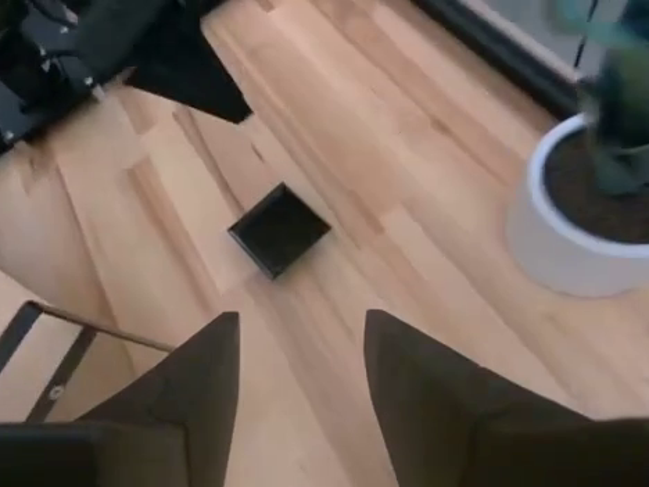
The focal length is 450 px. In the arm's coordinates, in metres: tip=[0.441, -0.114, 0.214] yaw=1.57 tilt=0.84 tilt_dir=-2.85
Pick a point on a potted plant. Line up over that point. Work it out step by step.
Potted plant: at (609, 210)
Where the gripper would land: (382, 415)
Gap right in the picture ≈ 0.139 m
Gap up in the picture ≈ 0.097 m
Picture right, in the arm's axes = (cos(yaw), sin(yaw)) = (cos(1.57), sin(1.57)) = (0.001, 1.000)
Picture up, in the arm's axes = (-sin(yaw), cos(yaw)) = (-1.000, 0.001)
Move = gap right * picture right + gap up * picture up = 0.139 * (0.001, 1.000) + 0.097 * (-1.000, 0.001) = (-0.097, 0.139) m
New position = tip + move = (0.441, -0.114) + (-0.097, 0.139) = (0.344, 0.025) m
Length of the move = sqrt((-0.097)^2 + 0.139^2) = 0.169 m
Already lined up (within 0.02 m)? 0.169 >= 0.02, so no
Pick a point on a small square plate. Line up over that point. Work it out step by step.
Small square plate: at (280, 228)
Where the gripper would land: (382, 415)
Gap right in the picture ≈ -0.062 m
Gap up in the picture ≈ 0.143 m
Picture right, in the arm's axes = (cos(yaw), sin(yaw)) = (cos(1.57), sin(1.57)) = (0.001, 1.000)
Picture up, in the arm's axes = (-sin(yaw), cos(yaw)) = (-1.000, 0.001)
Move = gap right * picture right + gap up * picture up = -0.062 * (0.001, 1.000) + 0.143 * (-1.000, 0.001) = (-0.143, -0.062) m
New position = tip + move = (0.441, -0.114) + (-0.143, -0.062) = (0.298, -0.176) m
Length of the move = sqrt((-0.143)^2 + (-0.062)^2) = 0.156 m
Already lined up (within 0.02 m)? 0.156 >= 0.02, so no
